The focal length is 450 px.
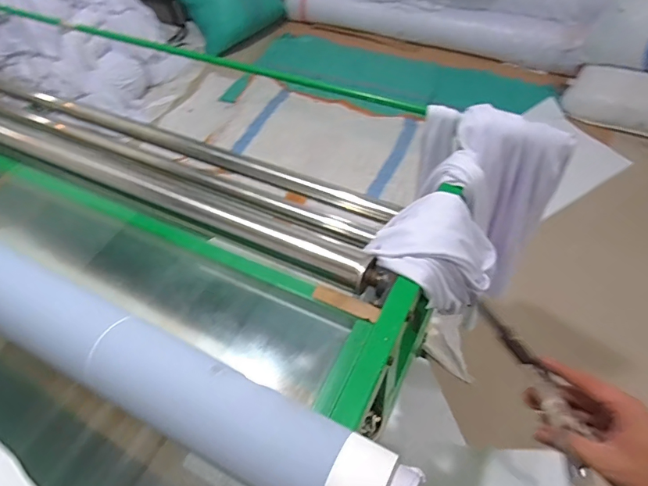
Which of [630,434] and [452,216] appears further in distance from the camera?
[452,216]

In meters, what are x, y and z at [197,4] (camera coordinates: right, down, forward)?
(-0.705, -1.331, 2.484)

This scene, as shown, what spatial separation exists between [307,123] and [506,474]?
1.708 meters

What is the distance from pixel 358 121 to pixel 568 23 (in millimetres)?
1127

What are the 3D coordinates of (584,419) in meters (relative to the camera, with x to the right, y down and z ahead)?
(0.265, 0.180, 0.454)

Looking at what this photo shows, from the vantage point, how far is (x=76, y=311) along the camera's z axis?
2.113 ft

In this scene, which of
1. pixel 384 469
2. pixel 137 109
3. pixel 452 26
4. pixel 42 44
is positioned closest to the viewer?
pixel 384 469

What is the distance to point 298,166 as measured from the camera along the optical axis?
2240 mm

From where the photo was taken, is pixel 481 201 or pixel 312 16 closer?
pixel 481 201

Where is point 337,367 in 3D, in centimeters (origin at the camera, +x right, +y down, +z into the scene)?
(2.0, 18.8, 67.3)

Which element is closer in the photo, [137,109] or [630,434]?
[630,434]

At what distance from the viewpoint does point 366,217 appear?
955mm

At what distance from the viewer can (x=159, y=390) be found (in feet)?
1.837

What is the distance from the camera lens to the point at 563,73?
7.463 feet

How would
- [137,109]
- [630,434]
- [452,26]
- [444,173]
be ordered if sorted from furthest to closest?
[452,26] → [137,109] → [444,173] → [630,434]

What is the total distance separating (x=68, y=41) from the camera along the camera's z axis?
1.960m

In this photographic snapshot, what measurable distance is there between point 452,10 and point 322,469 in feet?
8.163

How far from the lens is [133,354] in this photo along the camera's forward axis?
1.884ft

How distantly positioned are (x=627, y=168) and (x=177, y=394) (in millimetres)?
2048

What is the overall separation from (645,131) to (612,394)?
76.11 inches

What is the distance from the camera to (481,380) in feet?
4.577

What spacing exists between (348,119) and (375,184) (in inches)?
15.01

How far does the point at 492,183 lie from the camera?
893mm
